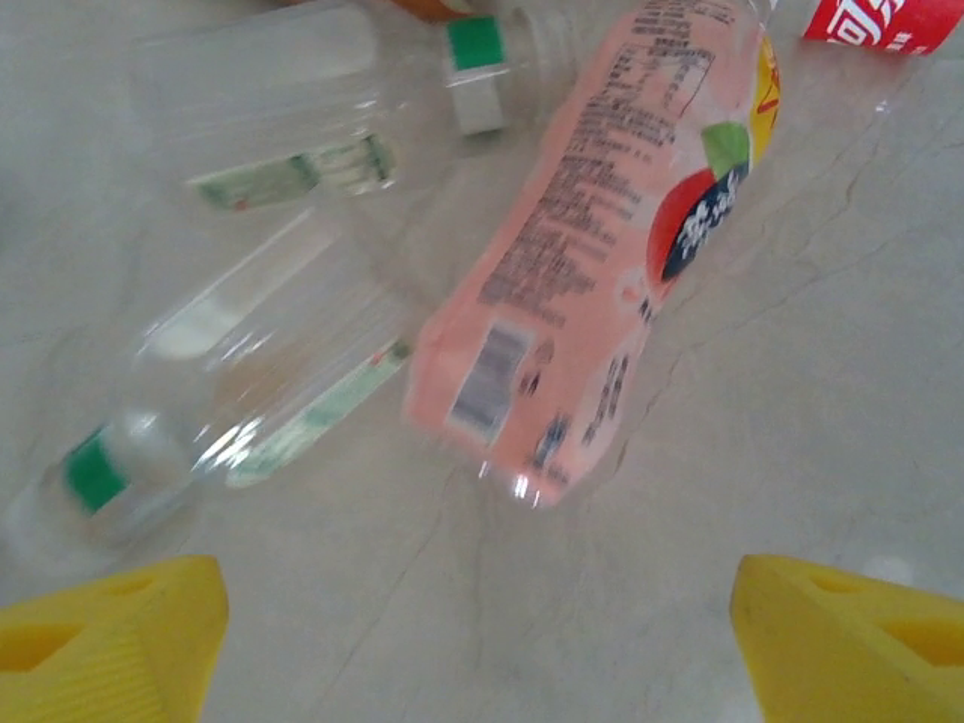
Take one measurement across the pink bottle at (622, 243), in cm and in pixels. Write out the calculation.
Physical size: about 5.7 cm
Endpoints: (526, 184), (677, 277)
Apparent size = sqrt((677 - 526)^2 + (277 - 184)^2) = 177 px
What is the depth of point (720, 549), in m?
0.213
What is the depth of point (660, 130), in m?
0.174
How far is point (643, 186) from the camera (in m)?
0.175
